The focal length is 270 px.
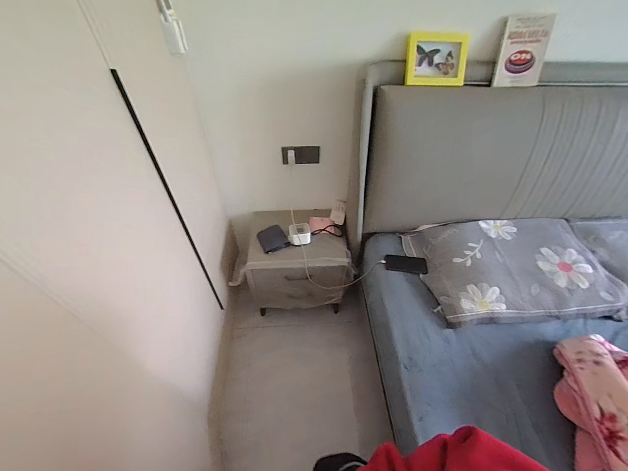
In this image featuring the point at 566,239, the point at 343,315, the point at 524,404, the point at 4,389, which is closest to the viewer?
the point at 4,389

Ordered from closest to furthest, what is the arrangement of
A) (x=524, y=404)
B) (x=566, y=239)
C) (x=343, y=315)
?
1. (x=524, y=404)
2. (x=566, y=239)
3. (x=343, y=315)

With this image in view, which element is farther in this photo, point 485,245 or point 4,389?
point 485,245

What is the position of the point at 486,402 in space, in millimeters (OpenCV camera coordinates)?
(492, 479, 772)

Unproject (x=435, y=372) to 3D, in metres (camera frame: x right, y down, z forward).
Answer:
(0.371, 0.419, 0.824)

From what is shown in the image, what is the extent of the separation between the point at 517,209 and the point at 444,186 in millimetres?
286

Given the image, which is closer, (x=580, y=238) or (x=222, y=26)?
(x=222, y=26)

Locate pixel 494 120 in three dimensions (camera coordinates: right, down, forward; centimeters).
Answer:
(65.5, -41.6, 97.7)

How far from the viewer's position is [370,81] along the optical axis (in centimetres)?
87.8

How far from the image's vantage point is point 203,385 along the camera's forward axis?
35.41 inches

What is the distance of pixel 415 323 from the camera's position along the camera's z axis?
92.3 centimetres

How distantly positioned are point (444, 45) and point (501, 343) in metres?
0.99

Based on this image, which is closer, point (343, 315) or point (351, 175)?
point (351, 175)

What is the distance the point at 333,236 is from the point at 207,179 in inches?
23.10

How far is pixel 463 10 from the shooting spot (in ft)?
3.10

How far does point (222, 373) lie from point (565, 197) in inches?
62.57

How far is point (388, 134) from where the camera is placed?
1230 mm

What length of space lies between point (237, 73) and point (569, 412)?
4.917 feet

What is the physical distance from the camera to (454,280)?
96.4 centimetres

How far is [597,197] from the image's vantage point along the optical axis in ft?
3.50

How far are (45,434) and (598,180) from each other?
1.67m

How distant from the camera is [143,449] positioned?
22.23 inches

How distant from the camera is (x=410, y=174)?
1274mm
